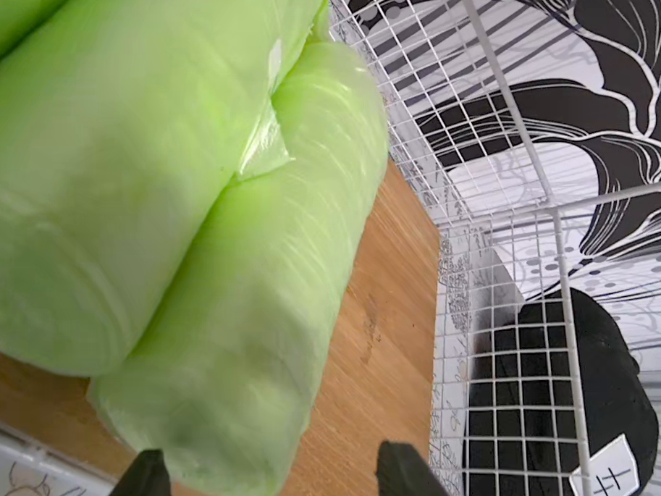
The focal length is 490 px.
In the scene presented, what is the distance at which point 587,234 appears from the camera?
19.92 inches

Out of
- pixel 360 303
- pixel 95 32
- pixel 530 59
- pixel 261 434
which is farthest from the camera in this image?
pixel 530 59

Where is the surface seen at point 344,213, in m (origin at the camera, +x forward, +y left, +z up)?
(0.141, -0.003, 0.010)

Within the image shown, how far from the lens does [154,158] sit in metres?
0.081

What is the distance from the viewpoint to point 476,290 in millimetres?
422

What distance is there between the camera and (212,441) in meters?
0.096

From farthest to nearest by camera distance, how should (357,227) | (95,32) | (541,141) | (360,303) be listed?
(541,141) → (360,303) → (357,227) → (95,32)

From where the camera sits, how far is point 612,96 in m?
0.371

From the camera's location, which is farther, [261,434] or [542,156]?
[542,156]

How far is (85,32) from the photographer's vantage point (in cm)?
7.8

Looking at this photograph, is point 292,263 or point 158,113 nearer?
point 158,113

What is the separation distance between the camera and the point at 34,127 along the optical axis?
66mm

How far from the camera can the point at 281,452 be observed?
10.8 cm

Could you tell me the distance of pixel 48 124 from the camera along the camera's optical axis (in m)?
0.067

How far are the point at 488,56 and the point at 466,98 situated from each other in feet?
0.119

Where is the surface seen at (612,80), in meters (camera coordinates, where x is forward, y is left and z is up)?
(0.359, -0.195, 0.112)

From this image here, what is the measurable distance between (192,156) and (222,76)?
2.1 centimetres

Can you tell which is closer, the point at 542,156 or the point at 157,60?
the point at 157,60

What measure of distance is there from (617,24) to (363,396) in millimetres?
278

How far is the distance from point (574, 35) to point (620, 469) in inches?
10.78

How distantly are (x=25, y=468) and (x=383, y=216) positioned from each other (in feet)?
0.637

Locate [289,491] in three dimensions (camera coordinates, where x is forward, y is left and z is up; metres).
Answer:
(0.172, 0.015, -0.075)

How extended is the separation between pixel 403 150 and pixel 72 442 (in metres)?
0.287
